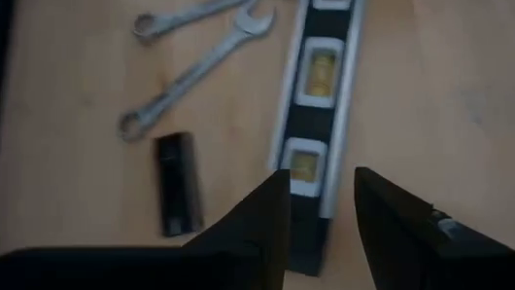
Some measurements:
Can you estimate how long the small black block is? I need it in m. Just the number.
0.065
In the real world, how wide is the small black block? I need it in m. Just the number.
0.026
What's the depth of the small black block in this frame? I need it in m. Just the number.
0.203
